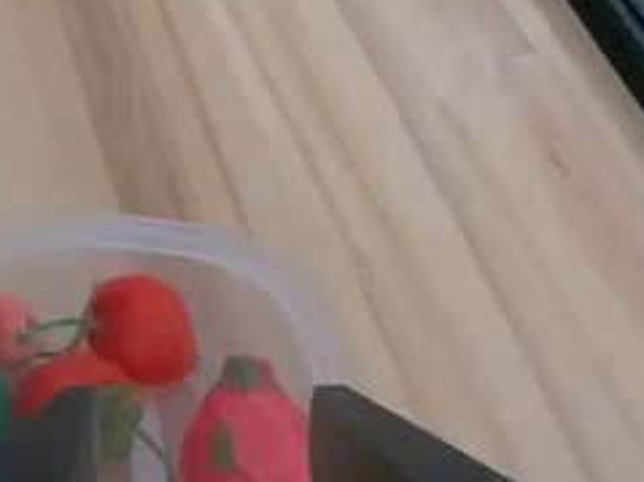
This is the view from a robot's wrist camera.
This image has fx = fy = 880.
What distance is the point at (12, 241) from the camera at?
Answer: 330 millimeters
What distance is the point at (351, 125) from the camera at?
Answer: 417 millimeters
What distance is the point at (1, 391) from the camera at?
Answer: 260 millimeters
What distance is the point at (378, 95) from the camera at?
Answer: 433 millimeters
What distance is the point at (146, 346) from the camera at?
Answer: 291 millimeters
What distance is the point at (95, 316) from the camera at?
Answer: 291 millimeters
